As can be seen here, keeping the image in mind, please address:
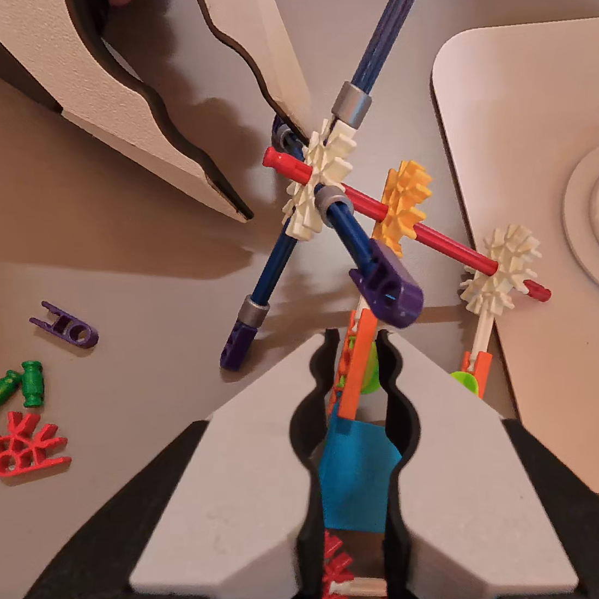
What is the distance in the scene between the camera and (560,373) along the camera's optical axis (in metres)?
0.175

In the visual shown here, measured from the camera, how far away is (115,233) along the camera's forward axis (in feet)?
0.671

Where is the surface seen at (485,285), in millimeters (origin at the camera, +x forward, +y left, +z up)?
(168, -74, 4)

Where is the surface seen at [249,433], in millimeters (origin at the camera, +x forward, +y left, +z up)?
(89, 10, -28)

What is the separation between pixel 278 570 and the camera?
0.063 meters

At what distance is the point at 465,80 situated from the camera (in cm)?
22.5

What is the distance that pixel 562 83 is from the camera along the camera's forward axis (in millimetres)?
224

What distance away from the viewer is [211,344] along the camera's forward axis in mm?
187

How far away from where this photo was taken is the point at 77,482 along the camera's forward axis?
170mm

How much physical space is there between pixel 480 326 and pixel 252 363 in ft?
0.306

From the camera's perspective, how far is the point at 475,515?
64 millimetres

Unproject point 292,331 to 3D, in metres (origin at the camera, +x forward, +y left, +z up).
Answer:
(0.188, 0.002, -0.016)

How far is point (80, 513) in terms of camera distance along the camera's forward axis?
0.166 meters
